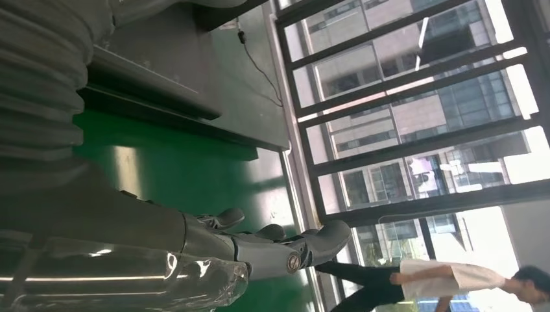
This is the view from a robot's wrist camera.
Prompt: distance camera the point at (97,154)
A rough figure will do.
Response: Around 0.34 m.

